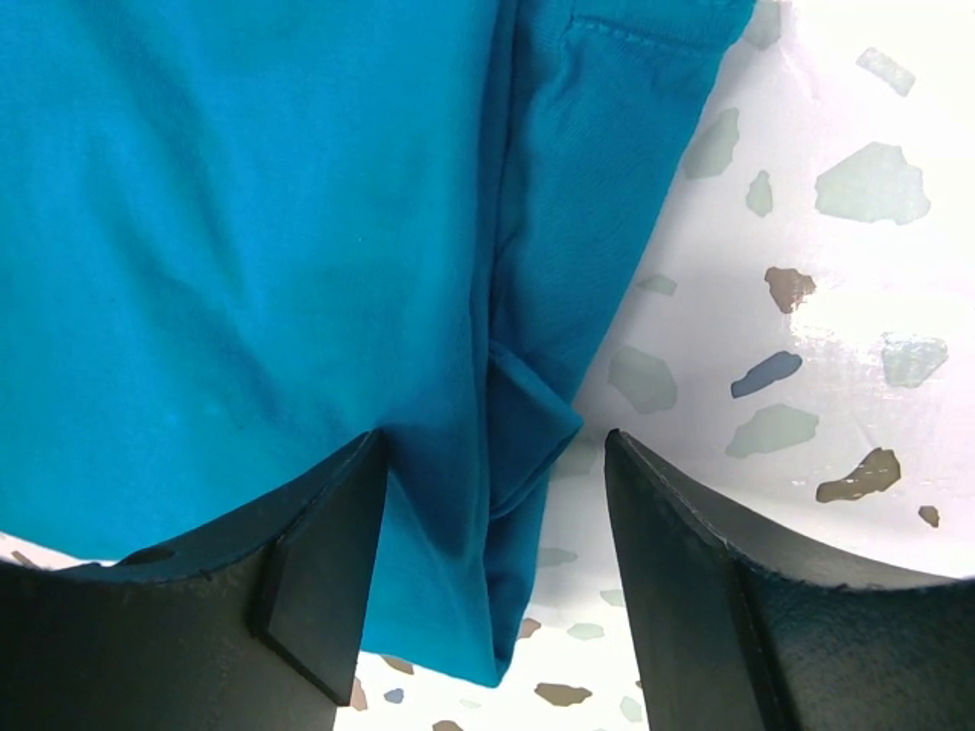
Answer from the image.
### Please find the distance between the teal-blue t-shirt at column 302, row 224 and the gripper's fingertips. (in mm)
69

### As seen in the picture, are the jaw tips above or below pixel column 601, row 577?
above

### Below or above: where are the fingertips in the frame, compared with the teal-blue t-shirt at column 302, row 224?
below

